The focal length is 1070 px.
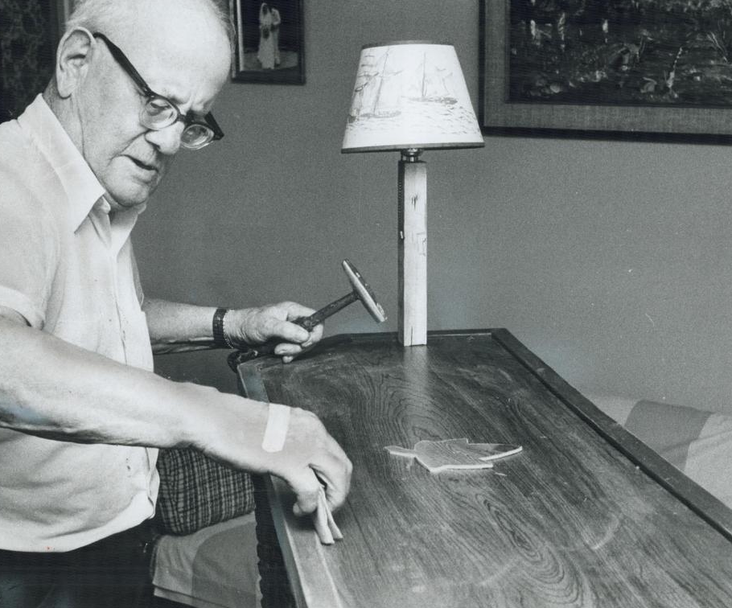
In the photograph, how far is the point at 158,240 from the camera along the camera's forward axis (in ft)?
14.0

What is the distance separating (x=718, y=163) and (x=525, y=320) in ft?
2.53

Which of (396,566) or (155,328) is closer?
(396,566)

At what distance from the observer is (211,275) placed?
4.11 metres

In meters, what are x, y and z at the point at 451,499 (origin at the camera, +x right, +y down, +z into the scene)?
(0.13, 0.30, 1.65)

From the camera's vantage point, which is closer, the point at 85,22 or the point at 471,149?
the point at 85,22

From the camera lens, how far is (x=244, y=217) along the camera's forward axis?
158 inches

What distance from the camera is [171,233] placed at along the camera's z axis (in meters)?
4.23

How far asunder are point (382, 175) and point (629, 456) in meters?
2.00

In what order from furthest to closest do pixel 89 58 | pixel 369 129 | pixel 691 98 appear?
pixel 691 98, pixel 369 129, pixel 89 58

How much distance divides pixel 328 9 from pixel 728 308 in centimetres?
168

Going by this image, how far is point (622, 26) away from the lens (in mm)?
3087

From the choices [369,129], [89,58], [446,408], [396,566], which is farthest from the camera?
[369,129]

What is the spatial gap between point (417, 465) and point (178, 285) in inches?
101

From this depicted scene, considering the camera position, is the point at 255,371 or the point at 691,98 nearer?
the point at 255,371

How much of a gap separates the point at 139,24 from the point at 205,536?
6.28 feet

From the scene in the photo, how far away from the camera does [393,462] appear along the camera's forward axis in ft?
5.96

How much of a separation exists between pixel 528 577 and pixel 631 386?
199cm

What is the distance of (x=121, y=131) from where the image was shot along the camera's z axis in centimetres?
178

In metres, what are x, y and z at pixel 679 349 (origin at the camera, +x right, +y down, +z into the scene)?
(0.93, 0.13, 3.16)

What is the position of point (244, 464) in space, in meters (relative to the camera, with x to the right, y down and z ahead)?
(-0.16, 0.21, 1.38)

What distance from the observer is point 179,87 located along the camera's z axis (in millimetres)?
1754

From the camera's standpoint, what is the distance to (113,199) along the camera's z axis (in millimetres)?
1871
